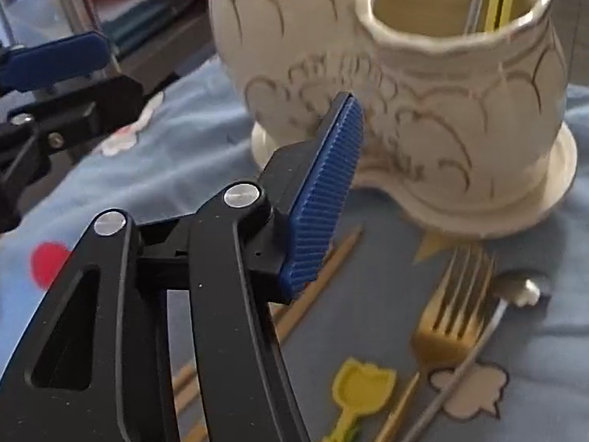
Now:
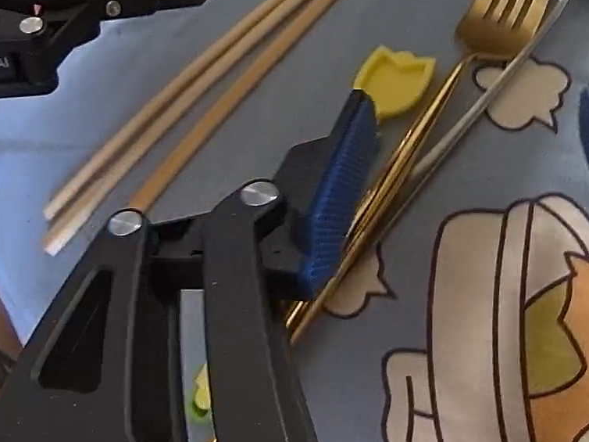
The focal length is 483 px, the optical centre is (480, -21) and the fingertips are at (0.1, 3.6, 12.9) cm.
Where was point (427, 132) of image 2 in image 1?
[396, 427]
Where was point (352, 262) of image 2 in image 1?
out of view
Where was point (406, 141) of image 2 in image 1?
[381, 435]
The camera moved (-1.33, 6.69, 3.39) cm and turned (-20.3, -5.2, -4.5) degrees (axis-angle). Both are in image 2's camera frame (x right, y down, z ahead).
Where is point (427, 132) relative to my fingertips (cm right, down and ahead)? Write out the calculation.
Match in image 1: (396, 427)
Lens distortion: too large to triangulate
Depth ≈ 14.0 cm
Right of the camera ≈ -1.6 cm
Down from the camera ≈ 4.6 cm
Offset = (right, down, depth) − fingertips = (-1.6, 4.6, 14.0) − (0.1, 3.6, 12.9) = (-1.7, 1.0, 1.1) cm
Between the fingers? maybe
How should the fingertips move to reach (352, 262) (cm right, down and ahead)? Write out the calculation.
Match in image 1: out of view, so can't triangulate
Depth ≈ 11.2 cm
Right of the camera ≈ -3.5 cm
Down from the camera ≈ 7.7 cm
Offset = (right, down, depth) − fingertips = (-3.5, 7.7, 11.2) − (0.1, 3.6, 12.9) = (-3.6, 4.1, -1.7) cm
Between the fingers? no
